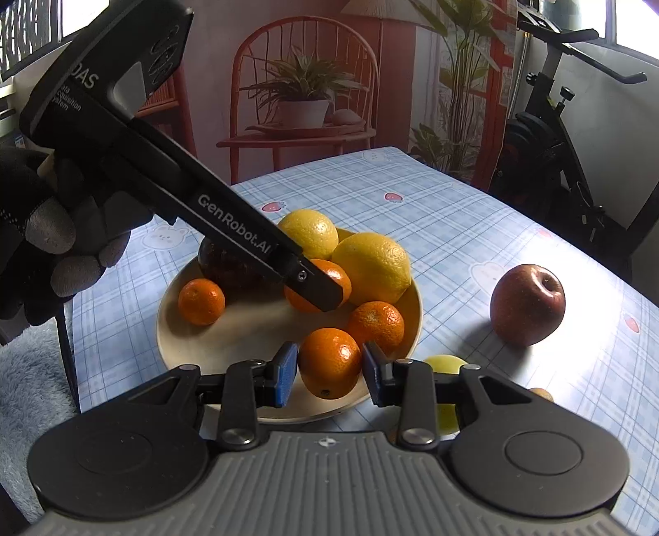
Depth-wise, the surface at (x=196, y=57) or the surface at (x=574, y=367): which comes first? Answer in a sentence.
The surface at (x=574, y=367) is closer to the camera.
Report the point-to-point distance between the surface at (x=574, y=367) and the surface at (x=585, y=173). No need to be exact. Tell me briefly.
About 123 cm, straight-line.
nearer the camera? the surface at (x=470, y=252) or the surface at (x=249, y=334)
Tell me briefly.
the surface at (x=249, y=334)
